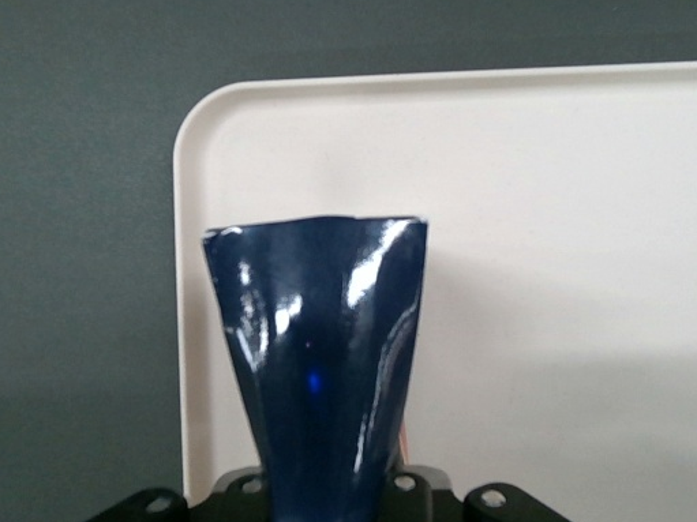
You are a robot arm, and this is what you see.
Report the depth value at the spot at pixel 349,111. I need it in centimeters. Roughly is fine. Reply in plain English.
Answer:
From the lens, the spot at pixel 349,111 is about 22 centimetres away.
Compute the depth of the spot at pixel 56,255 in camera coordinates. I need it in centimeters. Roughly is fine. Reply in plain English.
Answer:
Seen from the camera, the spot at pixel 56,255 lies at a depth of 23 centimetres.
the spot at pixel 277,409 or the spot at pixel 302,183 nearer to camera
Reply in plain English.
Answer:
Of the spot at pixel 277,409 and the spot at pixel 302,183, the lower depth value goes to the spot at pixel 277,409.
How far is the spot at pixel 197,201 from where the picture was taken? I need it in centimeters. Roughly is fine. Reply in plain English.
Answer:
Along the camera's viewing axis, the spot at pixel 197,201 is 23 centimetres out.
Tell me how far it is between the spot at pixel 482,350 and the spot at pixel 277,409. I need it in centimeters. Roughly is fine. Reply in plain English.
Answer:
A string stretched from the spot at pixel 482,350 to the spot at pixel 277,409 would measure 13 centimetres.
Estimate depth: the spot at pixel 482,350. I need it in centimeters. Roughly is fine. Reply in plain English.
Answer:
The spot at pixel 482,350 appears at a camera distance of 22 centimetres.
